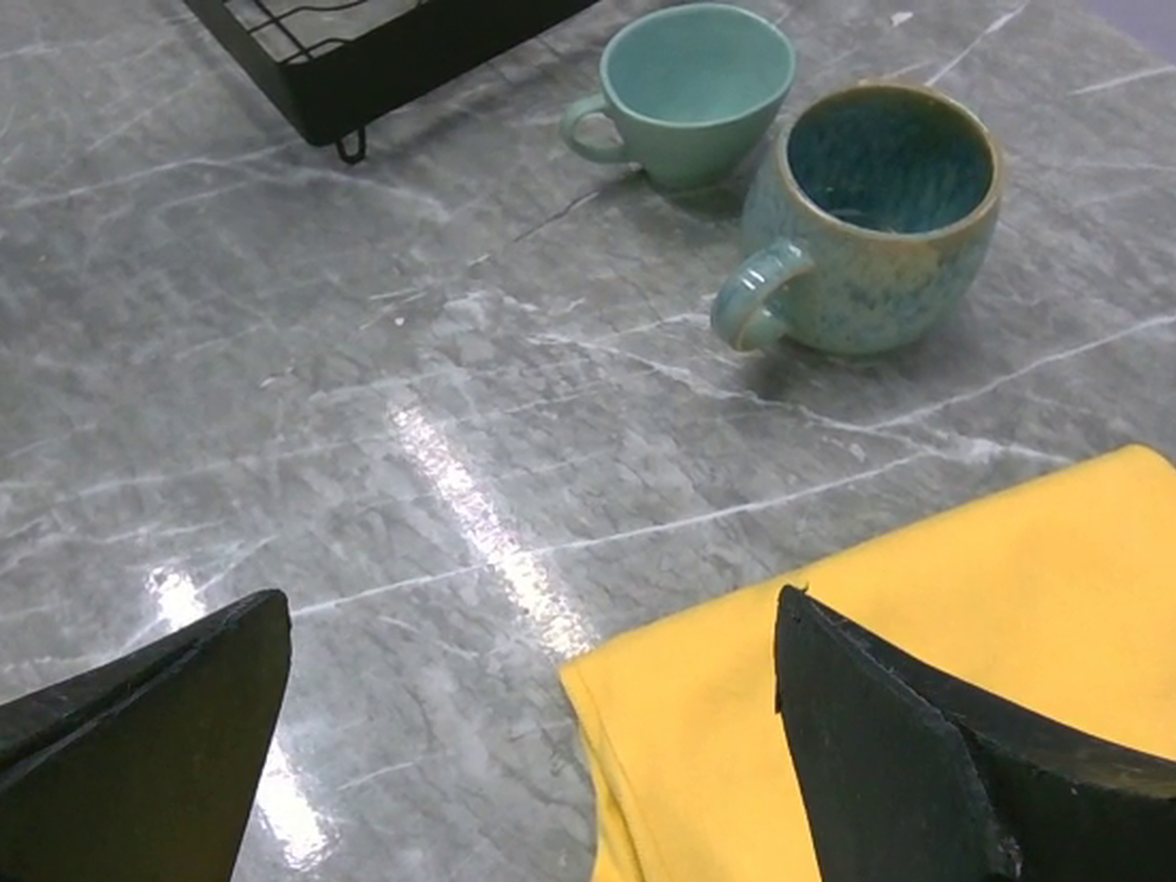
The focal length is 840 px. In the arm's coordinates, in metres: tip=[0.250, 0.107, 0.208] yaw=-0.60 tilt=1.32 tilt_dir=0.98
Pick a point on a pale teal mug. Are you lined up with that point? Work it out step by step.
Pale teal mug: pixel (701, 73)
Spot straight below the gripper: (568, 775)
Error right in the image ≈ 0.073 m
Error up in the image ≈ 0.348 m
Image right, in the arm's axes = (cos(yaw), sin(yaw)) = (cos(-0.60), sin(-0.60)) = (0.825, -0.565)
Image up, in the arm's axes = (-sin(yaw), cos(yaw)) = (0.565, 0.825)
Move = error right · image right + error up · image up = 0.073 · (0.825, -0.565) + 0.348 · (0.565, 0.825) = (0.257, 0.246) m
Target = tip + move = (0.250, 0.107) + (0.257, 0.246) = (0.507, 0.353) m
Length of the move = √(0.257² + 0.246²) = 0.356 m
Lined up (within 0.02 m)? 0.356 ≥ 0.02, so no
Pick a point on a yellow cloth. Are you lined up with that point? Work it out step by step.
Yellow cloth: pixel (967, 643)
Spot straight below the gripper: (568, 775)
Error right in the image ≈ 0.152 m
Error up in the image ≈ 0.042 m
Image right, in the arm's axes = (cos(yaw), sin(yaw)) = (cos(-0.60), sin(-0.60)) = (0.825, -0.565)
Image up, in the arm's axes = (-sin(yaw), cos(yaw)) = (0.565, 0.825)
Move = error right · image right + error up · image up = 0.152 · (0.825, -0.565) + 0.042 · (0.565, 0.825) = (0.149, -0.051) m
Target = tip + move = (0.250, 0.107) + (0.149, -0.051) = (0.399, 0.056) m
Length of the move = √(0.149² + (-0.051)²) = 0.157 m
Lined up (within 0.02 m)? 0.157 ≥ 0.02, so no
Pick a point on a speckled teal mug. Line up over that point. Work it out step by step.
Speckled teal mug: pixel (882, 193)
Spot straight below the gripper: (568, 775)
Error right in the image ≈ 0.156 m
Error up in the image ≈ 0.268 m
Image right, in the arm's axes = (cos(yaw), sin(yaw)) = (cos(-0.60), sin(-0.60)) = (0.825, -0.565)
Image up, in the arm's axes = (-sin(yaw), cos(yaw)) = (0.565, 0.825)
Move = error right · image right + error up · image up = 0.156 · (0.825, -0.565) + 0.268 · (0.565, 0.825) = (0.280, 0.133) m
Target = tip + move = (0.250, 0.107) + (0.280, 0.133) = (0.530, 0.240) m
Length of the move = √(0.280² + 0.133²) = 0.310 m
Lined up already (within 0.02 m)? 0.310 ≥ 0.02, so no
